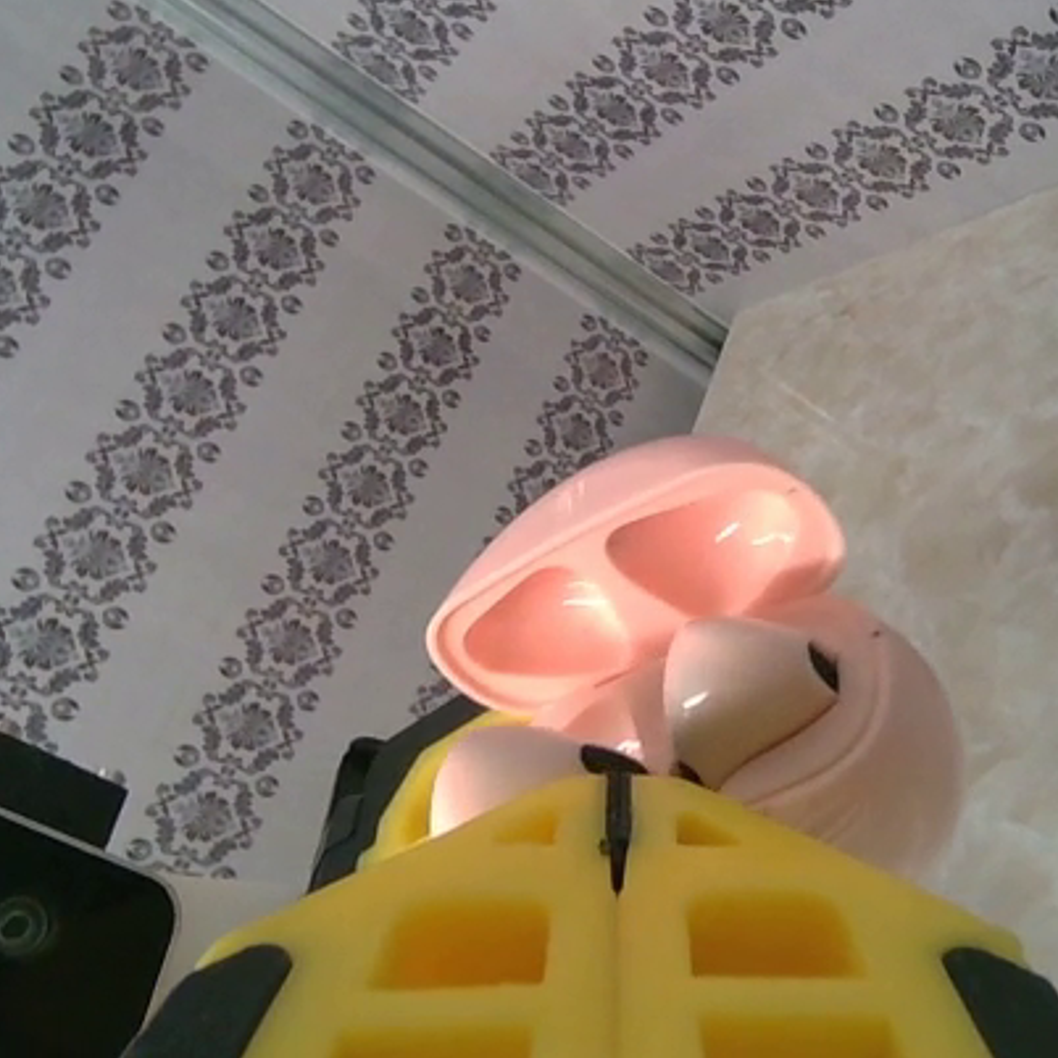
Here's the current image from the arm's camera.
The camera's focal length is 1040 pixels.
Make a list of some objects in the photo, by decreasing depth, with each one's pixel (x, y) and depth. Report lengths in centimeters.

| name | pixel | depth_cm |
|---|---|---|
| pink earbud case | [664, 588] | 10.6 |
| pink earbud | [488, 767] | 9.8 |
| pink earbud | [735, 690] | 9.1 |

